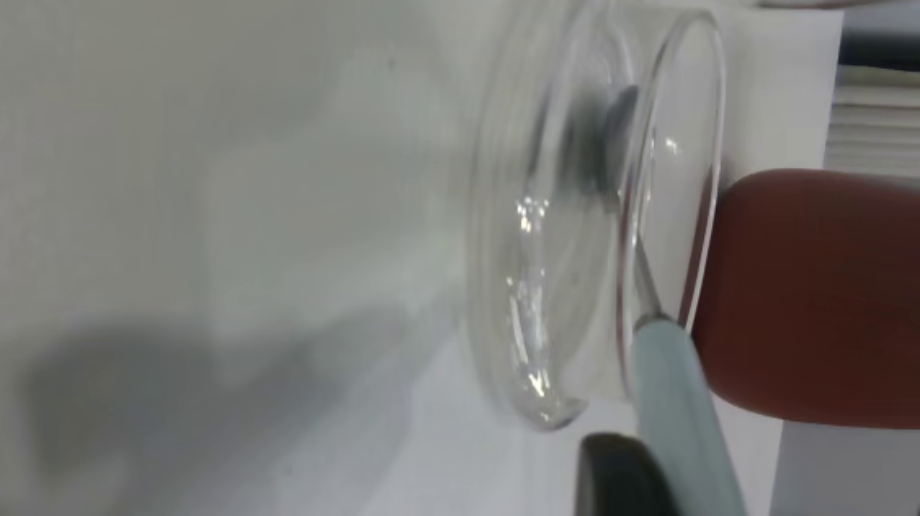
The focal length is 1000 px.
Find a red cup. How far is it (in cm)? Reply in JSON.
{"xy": [814, 291], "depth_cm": 33.5}
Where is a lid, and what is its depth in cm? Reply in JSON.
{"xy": [530, 257], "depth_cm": 19.4}
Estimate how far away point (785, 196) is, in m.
0.351
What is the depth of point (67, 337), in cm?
8.8
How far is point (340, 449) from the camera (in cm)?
13.7
